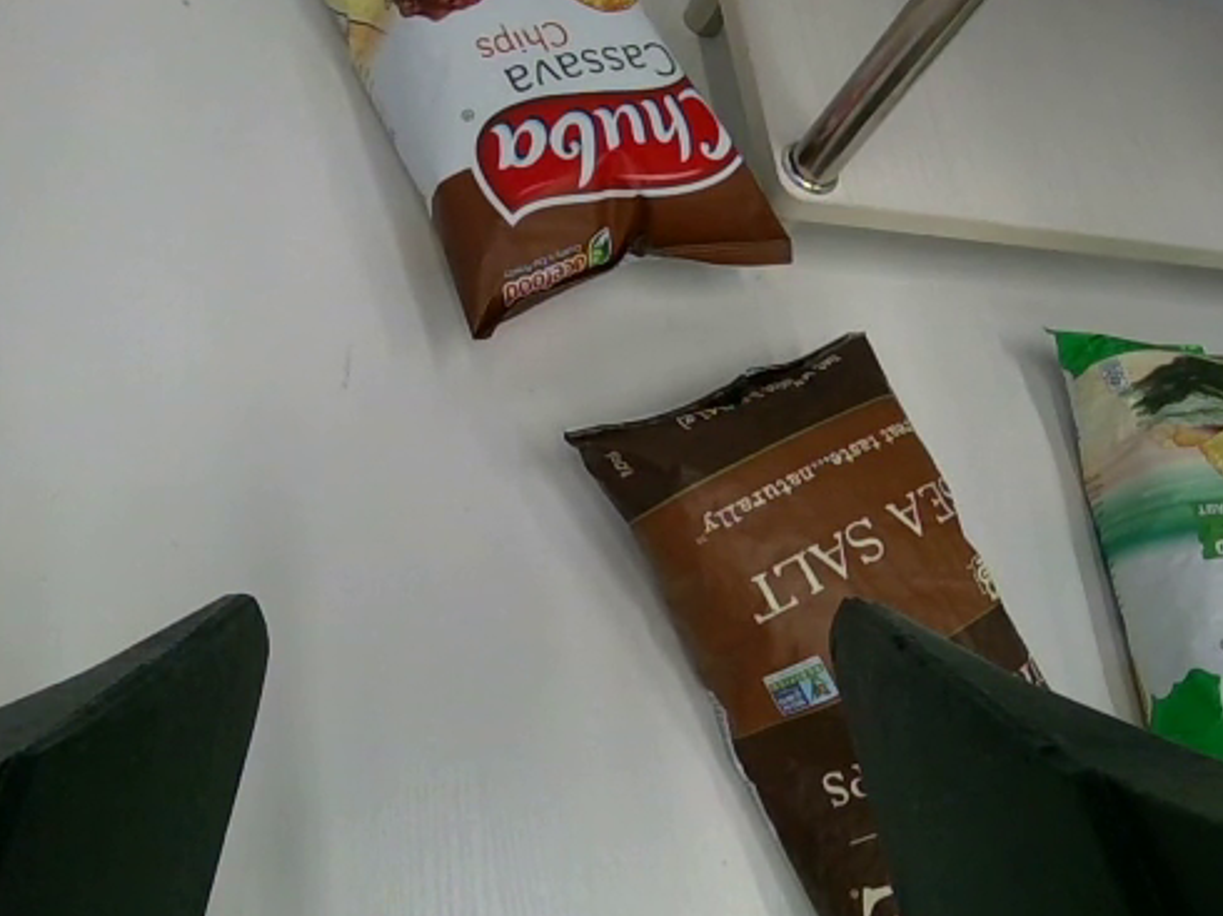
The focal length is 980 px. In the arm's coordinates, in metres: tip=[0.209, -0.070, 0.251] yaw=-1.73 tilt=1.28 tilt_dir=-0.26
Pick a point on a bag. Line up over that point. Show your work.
Bag: at (560, 148)
Spot straight below the gripper: (359, 784)
Error right in the image ~ 0.054 m
Error up in the image ~ 0.256 m
Image right, in the arm's axes = (cos(yaw), sin(yaw)) = (cos(-1.73), sin(-1.73)) = (-0.159, -0.987)
Image up, in the arm's axes = (-sin(yaw), cos(yaw)) = (0.987, -0.159)
Move = error right * image right + error up * image up = 0.054 * (-0.159, -0.987) + 0.256 * (0.987, -0.159) = (0.244, -0.094) m
Goal = tip + move = (0.209, -0.070) + (0.244, -0.094) = (0.453, -0.164) m
Distance to move = sqrt(0.244**2 + (-0.094)**2) = 0.261 m
Lined up already (within 0.02 m)? 0.261 >= 0.02, so no
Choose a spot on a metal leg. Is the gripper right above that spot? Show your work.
Metal leg: at (877, 83)
Spot straight below the gripper: (359, 784)
Error right in the image ~ 0.177 m
Error up in the image ~ 0.280 m
Image right, in the arm's axes = (cos(yaw), sin(yaw)) = (cos(-1.73), sin(-1.73)) = (-0.159, -0.987)
Image up, in the arm's axes = (-sin(yaw), cos(yaw)) = (0.987, -0.159)
Move = error right * image right + error up * image up = 0.177 * (-0.159, -0.987) + 0.280 * (0.987, -0.159) = (0.248, -0.219) m
Goal = tip + move = (0.209, -0.070) + (0.248, -0.219) = (0.457, -0.289) m
Distance to move = sqrt(0.248**2 + (-0.219)**2) = 0.331 m
Lined up (within 0.02 m)? 0.331 >= 0.02, so no
